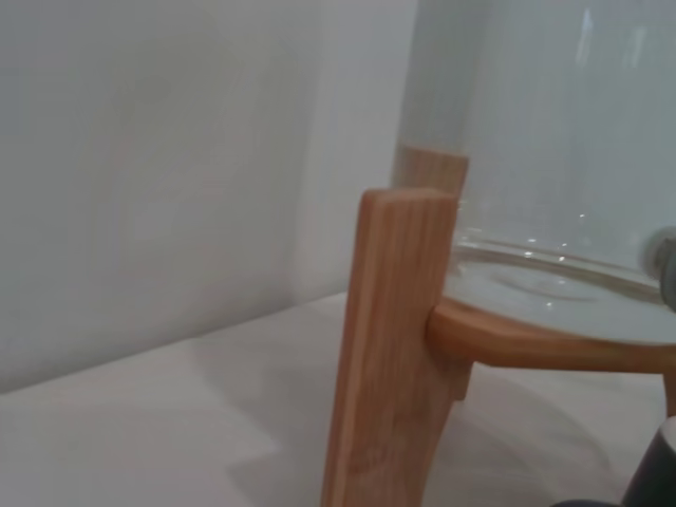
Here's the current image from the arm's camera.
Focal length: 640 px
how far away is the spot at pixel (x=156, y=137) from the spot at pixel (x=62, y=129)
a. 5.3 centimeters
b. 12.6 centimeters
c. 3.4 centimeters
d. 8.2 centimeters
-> a
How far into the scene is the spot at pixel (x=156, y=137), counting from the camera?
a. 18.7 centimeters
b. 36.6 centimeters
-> b
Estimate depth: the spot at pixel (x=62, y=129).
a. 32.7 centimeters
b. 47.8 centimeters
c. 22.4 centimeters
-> a
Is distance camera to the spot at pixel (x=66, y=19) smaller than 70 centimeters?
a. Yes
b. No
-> a
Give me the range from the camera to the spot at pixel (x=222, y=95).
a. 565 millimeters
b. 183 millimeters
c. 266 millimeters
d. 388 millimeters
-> d
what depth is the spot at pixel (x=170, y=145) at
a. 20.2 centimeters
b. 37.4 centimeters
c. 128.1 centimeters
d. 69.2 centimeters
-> b
